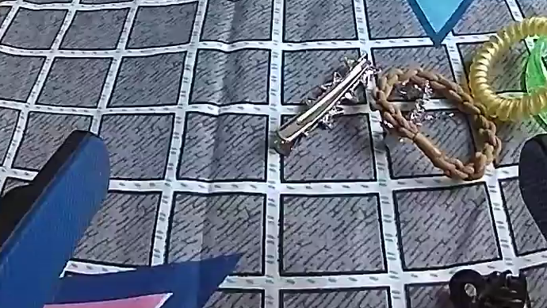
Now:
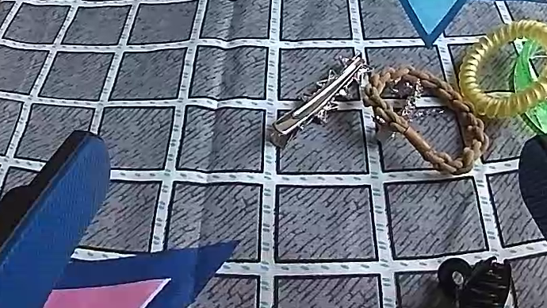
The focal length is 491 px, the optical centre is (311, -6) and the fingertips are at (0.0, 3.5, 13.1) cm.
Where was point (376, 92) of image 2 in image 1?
[383, 95]
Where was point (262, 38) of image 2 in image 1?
[265, 40]
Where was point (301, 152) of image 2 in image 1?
[306, 160]
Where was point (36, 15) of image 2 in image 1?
[33, 20]
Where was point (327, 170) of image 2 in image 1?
[333, 178]
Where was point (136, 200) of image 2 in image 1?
[136, 211]
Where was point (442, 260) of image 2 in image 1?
[454, 271]
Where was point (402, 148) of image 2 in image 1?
[411, 153]
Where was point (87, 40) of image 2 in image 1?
[85, 44]
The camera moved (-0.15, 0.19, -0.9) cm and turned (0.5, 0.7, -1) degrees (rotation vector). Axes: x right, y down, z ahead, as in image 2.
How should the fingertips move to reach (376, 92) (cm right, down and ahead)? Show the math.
In image 1: (383, 95)
Lens distortion: small
Corrected for the turn = (383, 95) rotated by (-0.5, -0.7, 1) degrees = (375, 100)
Parallax in y = 100 − 92 = 8 px, too small to triangulate
Estimated depth ≈ 20.4 cm
Right of the camera = (x − centre x) × depth ÷ focal length = (376 − 311) × 20.4 ÷ 491 = 2.7 cm
Down from the camera = (y − centre y) × depth ÷ focal length = (92 − (-6)) × 20.4 ÷ 491 = 4.1 cm
Offset = (right, down, depth) − fingertips = (2.7, 4.1, 20.4) − (0.0, 3.5, 13.1) = (2.7, 0.6, 7.3) cm
Between the fingers? no
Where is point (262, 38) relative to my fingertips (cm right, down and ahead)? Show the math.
In image 1: (265, 40)
Lens distortion: small
Corrected for the turn = (265, 40) rotated by (-0.5, -0.7, 1) degrees = (258, 44)
Parallax in y = 44 − 38 = 6 px, too small to triangulate
Estimated depth ≈ 25.3 cm
Right of the camera = (x − centre x) × depth ÷ focal length = (262 − 311) × 25.3 ÷ 491 = -2.5 cm
Down from the camera = (y − centre y) × depth ÷ focal length = (38 − (-6)) × 25.3 ÷ 491 = 2.3 cm
Offset = (right, down, depth) − fingertips = (-2.5, 2.3, 25.3) − (0.0, 3.5, 13.1) = (-2.5, -1.2, 12.2) cm
Between the fingers? no
